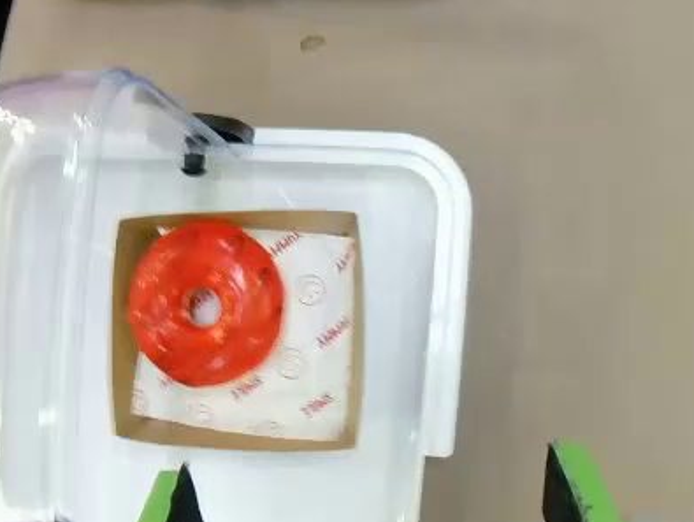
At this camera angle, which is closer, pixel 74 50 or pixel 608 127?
pixel 608 127

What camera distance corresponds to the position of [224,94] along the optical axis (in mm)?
395

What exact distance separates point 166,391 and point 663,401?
30.5 centimetres

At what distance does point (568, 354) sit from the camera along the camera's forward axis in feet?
1.18

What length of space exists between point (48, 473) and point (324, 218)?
205 millimetres

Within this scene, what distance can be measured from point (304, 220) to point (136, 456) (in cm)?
18.3

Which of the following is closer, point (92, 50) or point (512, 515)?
point (512, 515)

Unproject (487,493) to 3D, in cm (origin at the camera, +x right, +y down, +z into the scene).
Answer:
(8.4, 13.9, 35.7)

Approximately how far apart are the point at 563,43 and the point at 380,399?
25.2 cm

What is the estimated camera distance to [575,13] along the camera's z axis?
37.8cm

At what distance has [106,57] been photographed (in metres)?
0.41

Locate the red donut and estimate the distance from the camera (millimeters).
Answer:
[206, 301], 349 millimeters

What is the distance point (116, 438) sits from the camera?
1.231 ft

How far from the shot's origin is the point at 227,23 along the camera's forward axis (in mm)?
399

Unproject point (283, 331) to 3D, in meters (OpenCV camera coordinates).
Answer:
(-0.037, 0.041, 0.365)

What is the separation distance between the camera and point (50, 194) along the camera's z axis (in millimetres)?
204

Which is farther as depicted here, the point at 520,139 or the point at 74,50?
the point at 74,50

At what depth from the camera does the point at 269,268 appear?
35.1 cm
